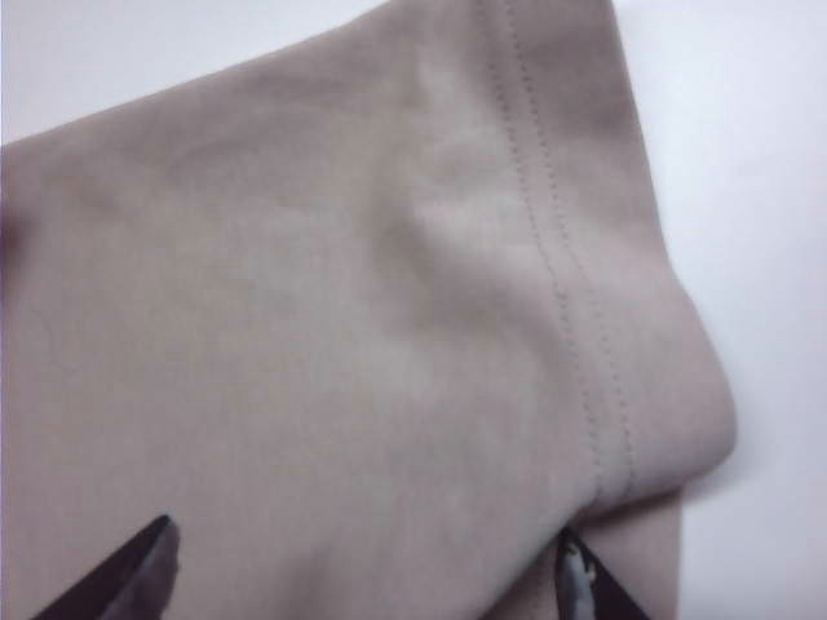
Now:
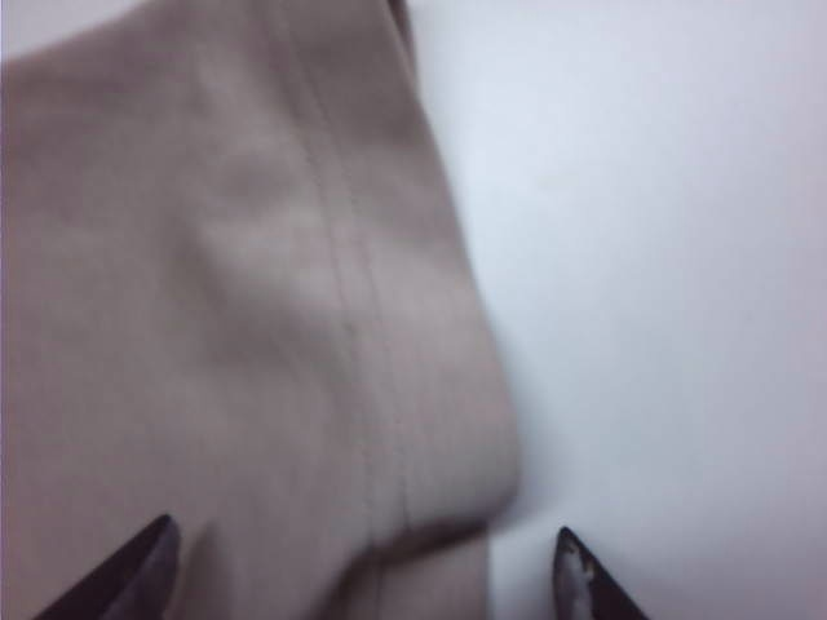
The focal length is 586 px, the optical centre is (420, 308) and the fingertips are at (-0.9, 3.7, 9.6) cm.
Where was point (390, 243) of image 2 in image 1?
[587, 223]
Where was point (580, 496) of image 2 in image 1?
[779, 466]
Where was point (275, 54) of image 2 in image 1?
[493, 54]
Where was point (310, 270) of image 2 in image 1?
[516, 246]
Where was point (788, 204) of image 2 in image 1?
out of view
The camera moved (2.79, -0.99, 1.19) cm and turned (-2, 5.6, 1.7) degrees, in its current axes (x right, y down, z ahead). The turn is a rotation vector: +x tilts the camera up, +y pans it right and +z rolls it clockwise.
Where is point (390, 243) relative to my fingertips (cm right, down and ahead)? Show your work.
Same point in image 1: (587, 223)
Lens distortion: small
With the camera's turn undone = (587, 223) rotated by (2, -5.6, -1.7) degrees = (525, 200)
Parallax in x = 525 - 390 = 135 px
Pixels from centre = 525 - 420 = 105 px
Depth = (focal length × move right - pixels from centre × move ahead) / parallax = (586 × 2.79 - 105 × 1.19) / 135 = (1634.94 - 124.95) / 135 = 1509.99 / 135 = 11.2 cm
Right of the camera = (x - centre x) × depth / focal length = (390 - 420) × 11.2 / 586 = -0.6 cm
Down from the camera = (y - centre y) × depth / focal length = (243 - 308) × 11.2 / 586 = -1.2 cm
Offset = (right, down, depth) - fingertips = (-0.6, -1.2, 11.2) - (-0.9, 3.7, 9.6) = (0.3, -4.9, 1.6) cm
Between the fingers? no
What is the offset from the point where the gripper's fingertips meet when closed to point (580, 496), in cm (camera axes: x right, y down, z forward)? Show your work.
Same point in image 1: (779, 466)
Lens distortion: small
With the camera's turn undone = (779, 466) rotated by (2, -5.6, -1.7) degrees = (706, 427)
Parallax in x = 706 - 580 = 126 px
Pixels from centre = 706 - 420 = 286 px
Depth = (focal length × move right - pixels from centre × move ahead) / parallax = (586 × 2.79 - 286 × 1.19) / 126 = (1634.94 - 340.34) / 126 = 1294.6 / 126 = 10.3 cm
Right of the camera = (x - centre x) × depth / focal length = (580 - 420) × 10.3 / 586 = 2.8 cm
Down from the camera = (y - centre y) × depth / focal length = (496 - 308) × 10.3 / 586 = 3.3 cm
Offset = (right, down, depth) - fingertips = (2.8, 3.3, 10.3) - (-0.9, 3.7, 9.6) = (3.7, -0.4, 0.7) cm
Between the fingers? maybe
